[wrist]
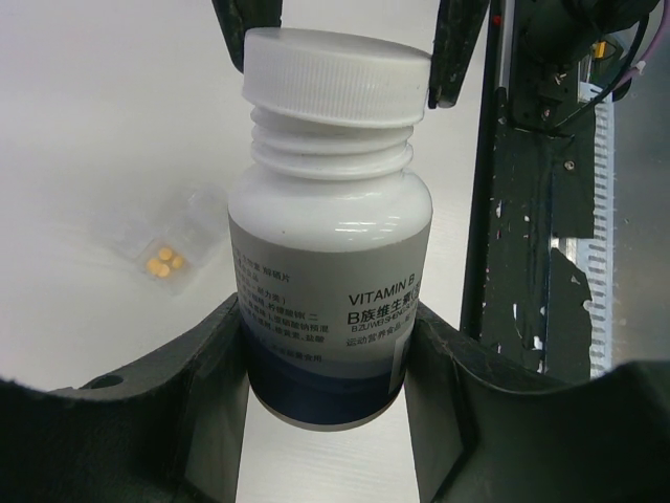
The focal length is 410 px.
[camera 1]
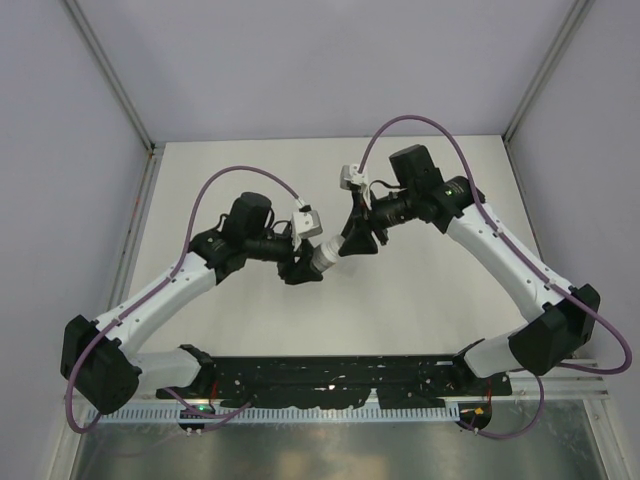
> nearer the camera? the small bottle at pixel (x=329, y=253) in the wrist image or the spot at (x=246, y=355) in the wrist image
The small bottle at pixel (x=329, y=253) in the wrist image.
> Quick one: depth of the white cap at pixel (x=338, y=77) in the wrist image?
~7.1 cm.
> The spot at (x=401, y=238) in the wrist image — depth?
~8.8 cm.
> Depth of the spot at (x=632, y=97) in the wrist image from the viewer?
~43.1 cm.
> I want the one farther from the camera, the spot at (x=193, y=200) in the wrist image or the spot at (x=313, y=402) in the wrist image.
The spot at (x=193, y=200) in the wrist image.
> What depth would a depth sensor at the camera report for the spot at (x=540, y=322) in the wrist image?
~36.3 cm.
